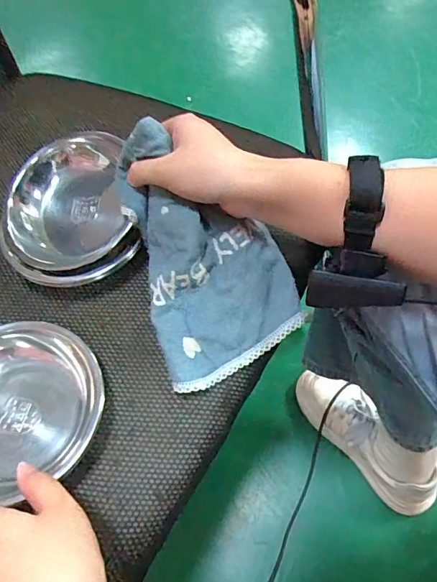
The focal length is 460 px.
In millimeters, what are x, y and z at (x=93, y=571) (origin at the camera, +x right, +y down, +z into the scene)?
(-63, 142, 234)

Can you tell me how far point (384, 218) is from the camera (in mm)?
333

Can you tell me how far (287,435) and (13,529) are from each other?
2.041ft

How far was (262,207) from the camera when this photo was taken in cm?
35.7

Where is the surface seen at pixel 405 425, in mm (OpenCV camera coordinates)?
(237, 170, 586)

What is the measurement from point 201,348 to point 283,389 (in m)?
0.491

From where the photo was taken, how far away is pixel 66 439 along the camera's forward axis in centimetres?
35.8

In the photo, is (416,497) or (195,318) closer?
(195,318)

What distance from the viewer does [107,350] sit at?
1.328 ft

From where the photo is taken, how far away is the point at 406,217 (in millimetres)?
331

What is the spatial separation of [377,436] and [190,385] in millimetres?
426

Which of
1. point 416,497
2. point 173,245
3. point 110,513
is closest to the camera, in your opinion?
point 110,513

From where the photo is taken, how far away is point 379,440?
67.6 centimetres

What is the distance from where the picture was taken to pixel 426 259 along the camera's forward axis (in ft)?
1.101

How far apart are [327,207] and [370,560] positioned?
0.629 m

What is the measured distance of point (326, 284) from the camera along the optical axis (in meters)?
0.345

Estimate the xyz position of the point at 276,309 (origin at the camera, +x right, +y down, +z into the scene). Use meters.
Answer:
(0.049, 0.015, 0.391)

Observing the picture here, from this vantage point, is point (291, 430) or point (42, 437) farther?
point (291, 430)

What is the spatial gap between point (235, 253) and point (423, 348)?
0.610 feet

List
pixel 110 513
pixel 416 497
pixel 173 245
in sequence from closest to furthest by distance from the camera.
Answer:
pixel 110 513 < pixel 173 245 < pixel 416 497

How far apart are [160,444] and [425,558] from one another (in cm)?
57.4

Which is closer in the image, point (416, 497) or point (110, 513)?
point (110, 513)

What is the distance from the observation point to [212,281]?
1.283ft
